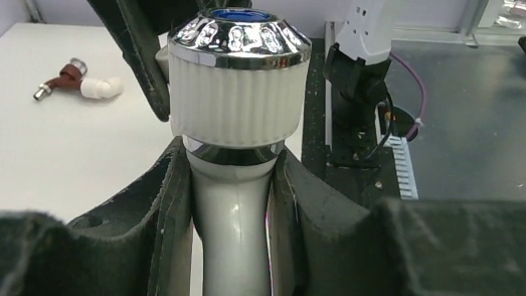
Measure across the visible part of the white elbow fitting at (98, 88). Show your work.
Actual span ~ 7.3 cm
Edges: (80, 88), (123, 88)
Span in pixels = 123 - 80 = 43 px
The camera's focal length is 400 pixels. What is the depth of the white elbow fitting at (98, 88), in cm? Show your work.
Depth = focal length * actual span / span in pixels = 400 * 7.3 / 43 = 67.9 cm
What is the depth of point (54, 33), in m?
0.90
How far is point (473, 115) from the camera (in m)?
0.66
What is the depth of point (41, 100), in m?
0.73
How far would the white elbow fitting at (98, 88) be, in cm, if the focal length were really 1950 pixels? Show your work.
Depth = focal length * actual span / span in pixels = 1950 * 7.3 / 43 = 331.0 cm
